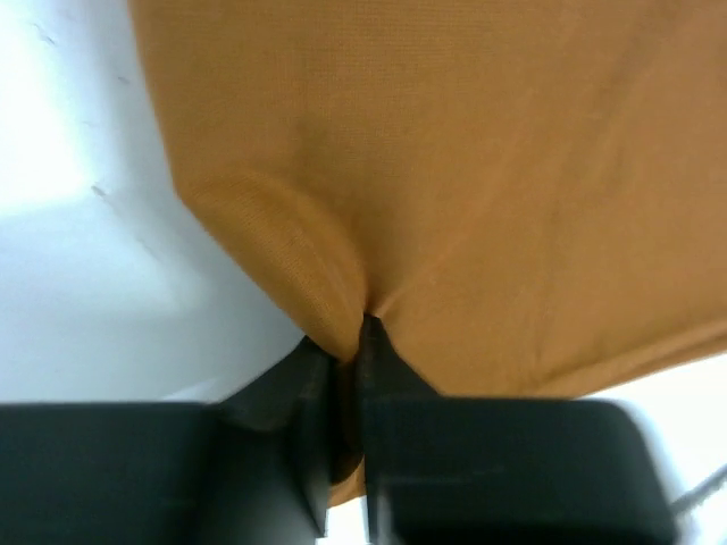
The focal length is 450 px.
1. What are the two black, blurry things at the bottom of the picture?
The gripper's fingers
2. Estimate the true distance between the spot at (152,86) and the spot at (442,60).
Around 3.0 inches
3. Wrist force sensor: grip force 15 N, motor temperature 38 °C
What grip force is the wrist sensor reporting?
The sensor reports a grip force of 15 N.
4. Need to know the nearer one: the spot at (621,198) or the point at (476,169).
The point at (476,169)
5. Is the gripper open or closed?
It is closed, with its jaws pinched together on what it's holding.
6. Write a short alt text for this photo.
A robot's dark gripper pinches the edge of a piece of orange-brown fabric above a white surface.
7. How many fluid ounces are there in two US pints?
There are 32 US fluid ounces in two US pints.
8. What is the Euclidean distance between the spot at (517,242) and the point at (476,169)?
Around 1.5 inches
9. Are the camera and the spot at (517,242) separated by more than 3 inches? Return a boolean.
True
